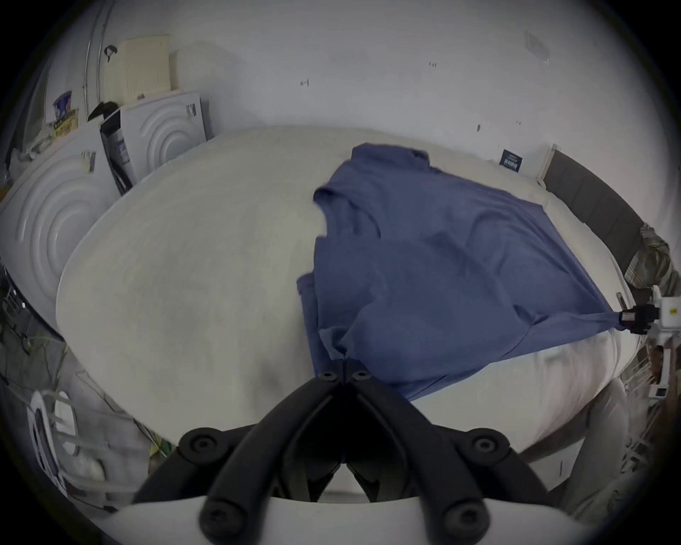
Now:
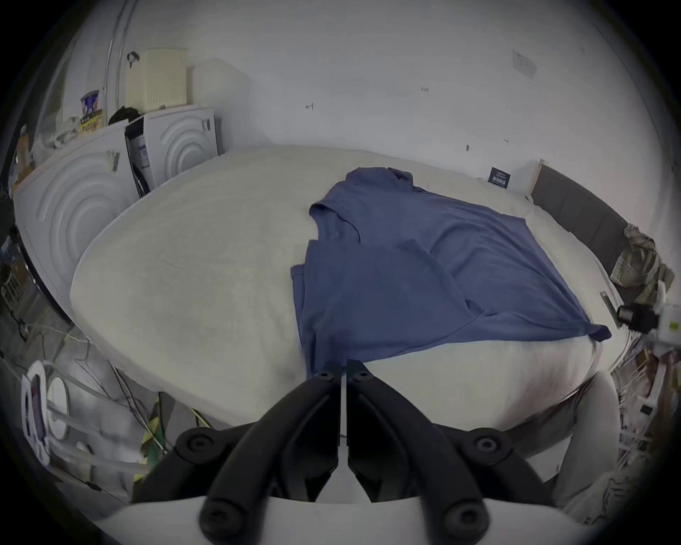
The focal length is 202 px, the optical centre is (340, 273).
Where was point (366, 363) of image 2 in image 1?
hidden
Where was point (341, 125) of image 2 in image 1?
[340, 102]
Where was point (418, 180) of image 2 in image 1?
[433, 160]
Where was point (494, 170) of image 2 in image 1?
[505, 153]
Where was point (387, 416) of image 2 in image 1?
on the gripper
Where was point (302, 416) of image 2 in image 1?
on the gripper
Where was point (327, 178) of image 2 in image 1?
[330, 157]
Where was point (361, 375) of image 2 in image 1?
on the gripper
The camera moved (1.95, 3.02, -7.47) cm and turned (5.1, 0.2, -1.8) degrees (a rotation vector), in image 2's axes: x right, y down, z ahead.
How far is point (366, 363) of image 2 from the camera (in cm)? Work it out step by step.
Match in image 1: hidden, so can't triangulate
Estimated depth ~ 18.3 cm
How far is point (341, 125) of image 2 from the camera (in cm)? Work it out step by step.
Match in image 1: (340, 102)
Lens distortion: too large to triangulate
Estimated depth ~ 98.1 cm
